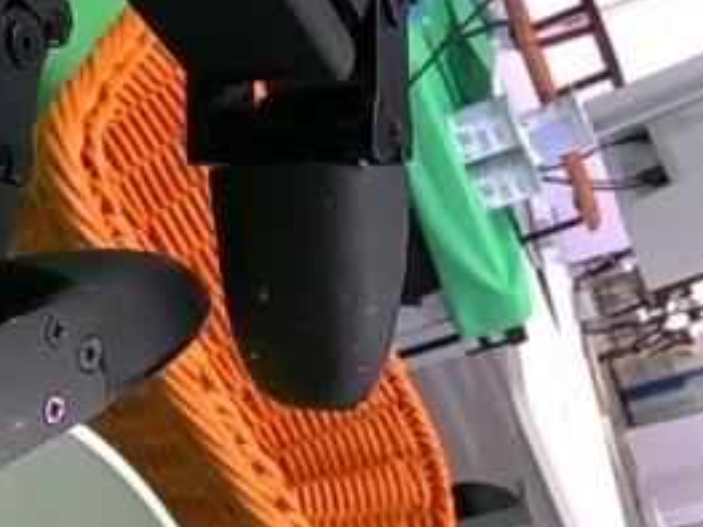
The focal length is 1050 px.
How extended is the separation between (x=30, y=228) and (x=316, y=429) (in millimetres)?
242

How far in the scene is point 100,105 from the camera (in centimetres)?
29.6

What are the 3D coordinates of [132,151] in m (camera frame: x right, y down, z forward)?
(-0.093, -0.047, 0.435)

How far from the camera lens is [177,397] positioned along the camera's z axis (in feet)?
0.95

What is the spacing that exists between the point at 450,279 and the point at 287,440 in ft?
1.72

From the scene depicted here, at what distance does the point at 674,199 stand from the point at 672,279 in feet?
0.46

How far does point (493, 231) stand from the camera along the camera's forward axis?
1.04m

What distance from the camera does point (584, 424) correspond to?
5.004ft

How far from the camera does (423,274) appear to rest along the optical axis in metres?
1.01

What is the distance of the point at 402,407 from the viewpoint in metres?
0.52

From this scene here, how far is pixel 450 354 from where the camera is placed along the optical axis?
1.06 meters

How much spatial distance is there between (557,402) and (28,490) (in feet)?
3.67

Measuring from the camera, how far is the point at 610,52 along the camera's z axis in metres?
1.17

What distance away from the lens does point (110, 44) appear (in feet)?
1.04

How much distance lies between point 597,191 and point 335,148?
1.40 meters

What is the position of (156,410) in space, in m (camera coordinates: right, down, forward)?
(-0.058, 0.043, 0.312)

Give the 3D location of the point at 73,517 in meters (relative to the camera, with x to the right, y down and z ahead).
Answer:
(-0.062, 0.056, 0.234)

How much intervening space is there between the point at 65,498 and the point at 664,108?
1.39 meters
